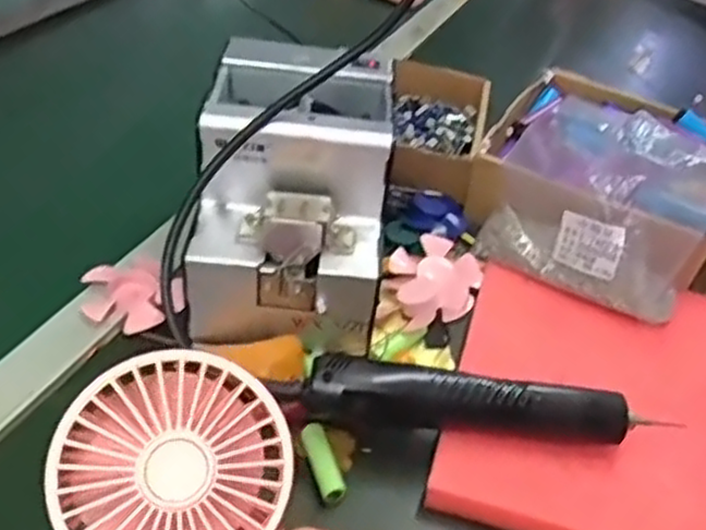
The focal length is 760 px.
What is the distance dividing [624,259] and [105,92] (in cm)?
66.7

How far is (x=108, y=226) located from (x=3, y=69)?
0.212 m

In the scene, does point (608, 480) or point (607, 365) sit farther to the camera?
point (607, 365)

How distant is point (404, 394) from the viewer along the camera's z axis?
1.491 ft

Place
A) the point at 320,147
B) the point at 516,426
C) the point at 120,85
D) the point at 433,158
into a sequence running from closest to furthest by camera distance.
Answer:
the point at 516,426, the point at 320,147, the point at 433,158, the point at 120,85

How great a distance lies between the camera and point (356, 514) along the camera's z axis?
45.1 centimetres

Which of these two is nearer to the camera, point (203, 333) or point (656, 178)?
point (203, 333)

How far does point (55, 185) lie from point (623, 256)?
66.3 centimetres

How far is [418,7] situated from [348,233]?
62.3 centimetres

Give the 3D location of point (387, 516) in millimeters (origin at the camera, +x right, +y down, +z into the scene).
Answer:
(20, 149, 450)

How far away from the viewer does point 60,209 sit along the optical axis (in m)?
0.915

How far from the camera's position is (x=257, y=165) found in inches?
19.53

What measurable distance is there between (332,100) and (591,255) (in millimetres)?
222

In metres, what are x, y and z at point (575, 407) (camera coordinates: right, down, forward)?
(0.135, 0.086, 0.454)

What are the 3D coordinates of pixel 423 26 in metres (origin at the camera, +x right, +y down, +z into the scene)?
(0.092, -0.310, 0.988)

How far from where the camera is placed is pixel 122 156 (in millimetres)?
948

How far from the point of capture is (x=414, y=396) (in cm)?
45.5

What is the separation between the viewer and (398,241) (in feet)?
2.013

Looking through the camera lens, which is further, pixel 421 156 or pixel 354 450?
pixel 421 156

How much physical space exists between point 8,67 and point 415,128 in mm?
501

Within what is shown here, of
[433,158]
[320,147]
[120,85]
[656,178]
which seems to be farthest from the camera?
[120,85]

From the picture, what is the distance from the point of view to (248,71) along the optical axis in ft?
1.783

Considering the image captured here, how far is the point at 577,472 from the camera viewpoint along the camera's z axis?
0.455m
